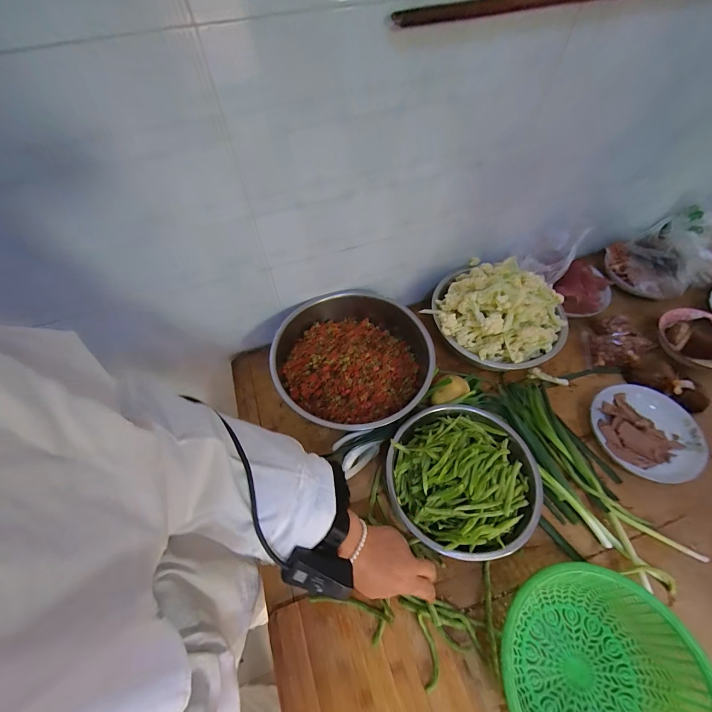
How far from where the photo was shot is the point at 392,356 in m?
0.625

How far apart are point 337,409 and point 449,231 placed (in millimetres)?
411

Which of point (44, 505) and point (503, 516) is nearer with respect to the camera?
point (44, 505)

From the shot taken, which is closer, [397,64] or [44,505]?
[44,505]

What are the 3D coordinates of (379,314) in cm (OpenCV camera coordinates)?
(4.9, -8.8, 71.5)

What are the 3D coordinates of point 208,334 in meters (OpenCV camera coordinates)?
(-0.291, -0.042, 0.652)

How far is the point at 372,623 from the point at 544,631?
236 mm

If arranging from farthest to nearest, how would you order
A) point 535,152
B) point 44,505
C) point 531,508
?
point 535,152
point 531,508
point 44,505

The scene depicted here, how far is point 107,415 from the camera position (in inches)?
7.44

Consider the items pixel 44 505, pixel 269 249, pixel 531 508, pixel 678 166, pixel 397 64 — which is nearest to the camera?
pixel 44 505

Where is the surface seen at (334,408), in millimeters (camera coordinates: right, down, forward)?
(-37, 91, 569)

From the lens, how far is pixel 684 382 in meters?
0.619

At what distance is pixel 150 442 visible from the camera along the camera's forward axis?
211mm

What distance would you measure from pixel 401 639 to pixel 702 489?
21.90 inches

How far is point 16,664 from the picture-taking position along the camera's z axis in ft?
0.377

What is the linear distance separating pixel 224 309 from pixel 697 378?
3.080 ft

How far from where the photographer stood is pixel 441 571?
49.2 centimetres

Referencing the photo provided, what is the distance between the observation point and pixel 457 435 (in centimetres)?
51.4

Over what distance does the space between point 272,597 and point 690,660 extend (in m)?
0.516

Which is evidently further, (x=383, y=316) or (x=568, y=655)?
(x=383, y=316)

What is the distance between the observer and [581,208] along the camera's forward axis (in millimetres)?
752

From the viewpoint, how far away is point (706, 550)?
50.2cm

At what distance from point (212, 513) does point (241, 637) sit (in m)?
0.312
